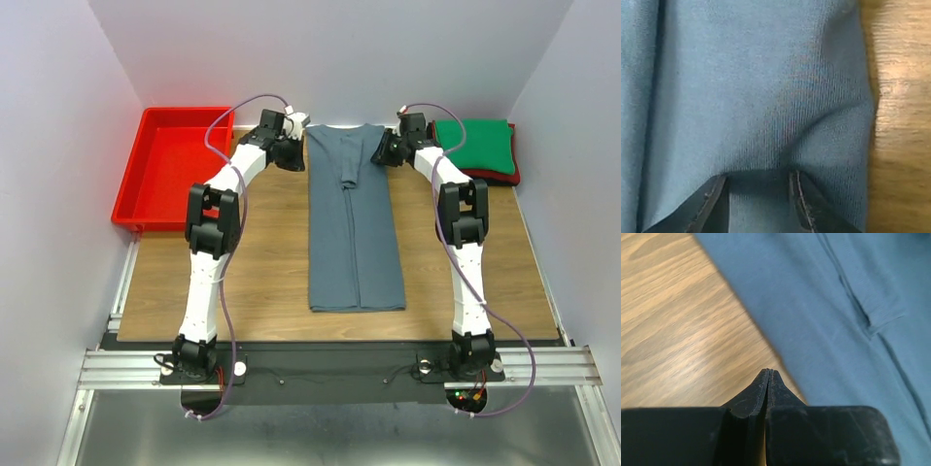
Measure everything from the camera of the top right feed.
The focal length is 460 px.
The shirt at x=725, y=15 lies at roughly 151 mm from the camera.
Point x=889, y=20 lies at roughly 133 mm from the camera.
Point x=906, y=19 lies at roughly 131 mm from the camera.
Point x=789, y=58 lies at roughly 138 mm from the camera.
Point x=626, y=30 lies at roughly 163 mm from the camera.
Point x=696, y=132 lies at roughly 159 mm from the camera.
